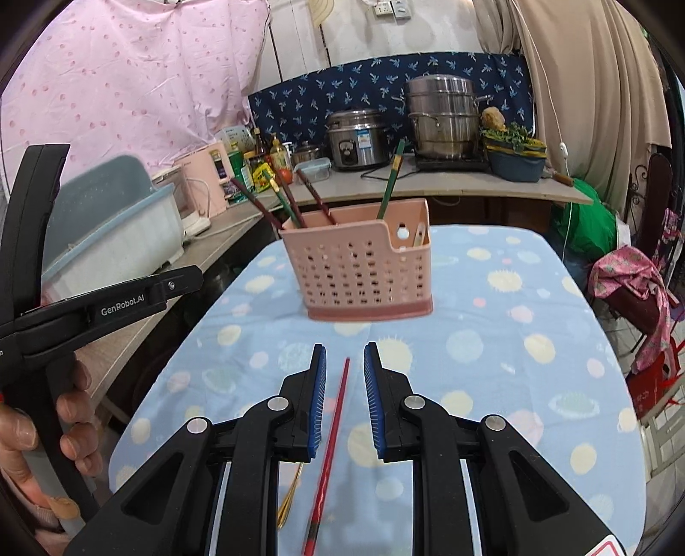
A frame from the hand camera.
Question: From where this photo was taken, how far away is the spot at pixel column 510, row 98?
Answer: 776 mm.

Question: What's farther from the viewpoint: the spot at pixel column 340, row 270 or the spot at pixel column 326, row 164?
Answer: The spot at pixel column 326, row 164.

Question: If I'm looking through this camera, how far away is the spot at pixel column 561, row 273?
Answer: 356 mm.

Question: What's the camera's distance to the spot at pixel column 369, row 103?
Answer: 1039 mm.

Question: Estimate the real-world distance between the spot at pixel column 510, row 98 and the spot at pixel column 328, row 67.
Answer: 909 mm.

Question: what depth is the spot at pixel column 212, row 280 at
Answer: 704 mm.

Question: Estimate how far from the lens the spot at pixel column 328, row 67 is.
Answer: 1023 mm.

